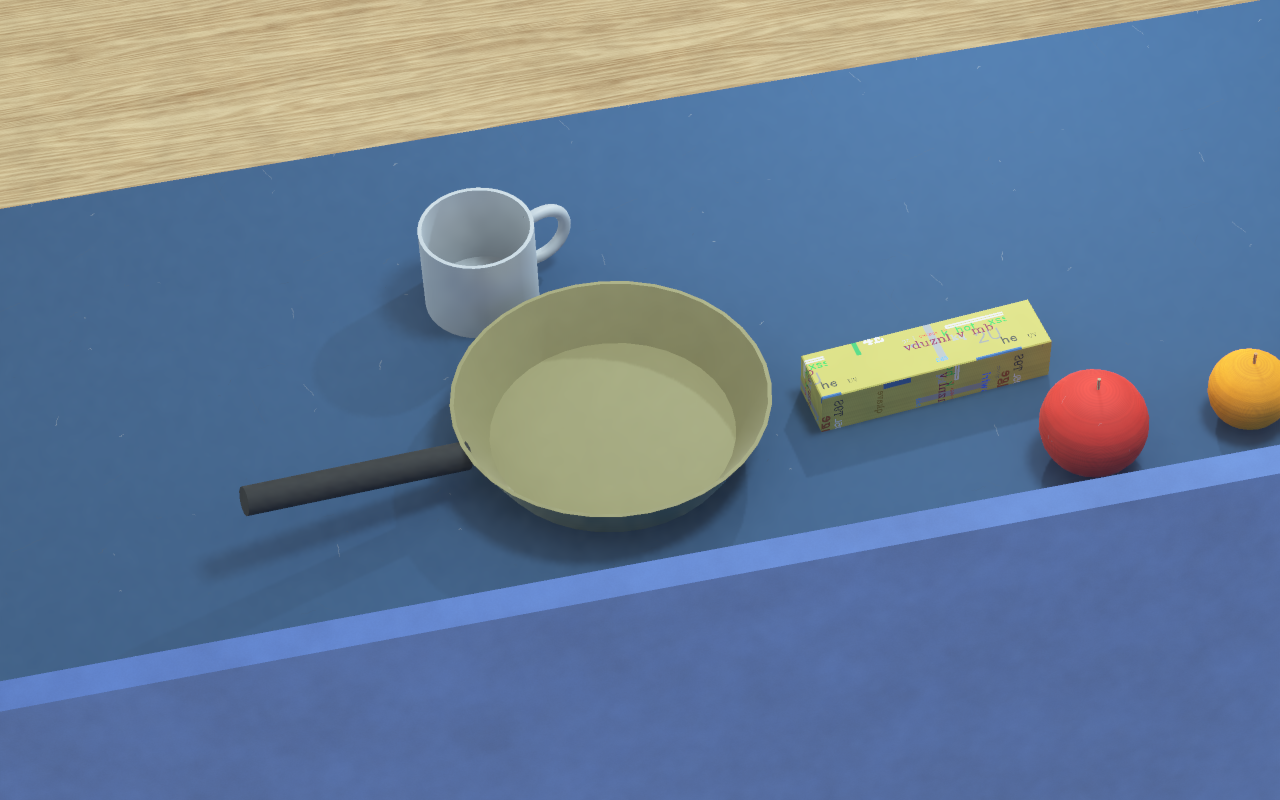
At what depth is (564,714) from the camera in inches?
65.36

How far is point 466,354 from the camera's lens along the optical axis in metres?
2.253

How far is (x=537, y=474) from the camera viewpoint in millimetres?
2224

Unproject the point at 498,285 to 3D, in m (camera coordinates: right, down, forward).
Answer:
(-0.108, -0.088, 2.289)

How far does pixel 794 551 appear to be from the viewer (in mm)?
1613

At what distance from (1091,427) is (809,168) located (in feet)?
1.323

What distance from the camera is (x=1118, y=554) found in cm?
166.3

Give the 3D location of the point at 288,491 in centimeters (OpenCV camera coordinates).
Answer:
(-25.1, 6.5, 213.5)

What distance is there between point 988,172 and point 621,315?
0.348 metres

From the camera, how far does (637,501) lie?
7.227 ft

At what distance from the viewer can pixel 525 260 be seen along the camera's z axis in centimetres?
229.5

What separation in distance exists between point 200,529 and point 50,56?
1.559 metres

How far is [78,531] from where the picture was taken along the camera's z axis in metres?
2.204

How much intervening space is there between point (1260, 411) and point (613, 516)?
487 millimetres

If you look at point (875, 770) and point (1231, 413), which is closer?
point (875, 770)

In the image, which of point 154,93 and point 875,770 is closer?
point 875,770

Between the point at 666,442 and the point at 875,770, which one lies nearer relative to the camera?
the point at 875,770
